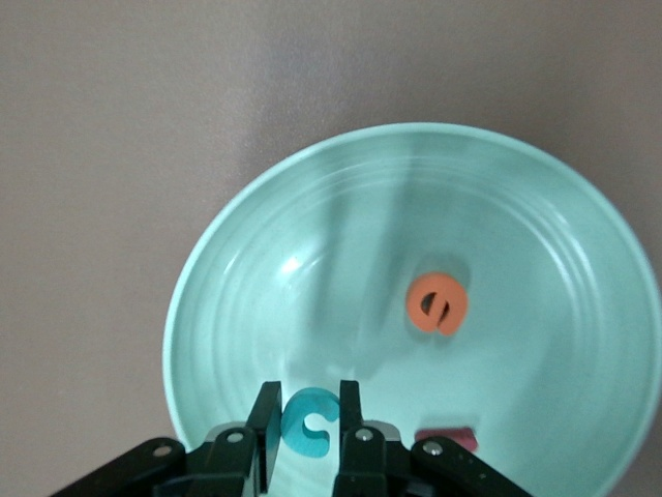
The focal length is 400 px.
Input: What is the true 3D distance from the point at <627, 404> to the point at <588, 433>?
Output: The distance is about 21 mm.
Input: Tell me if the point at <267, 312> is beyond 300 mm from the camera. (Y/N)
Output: N
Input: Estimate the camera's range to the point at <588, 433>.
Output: It's 173 mm away.
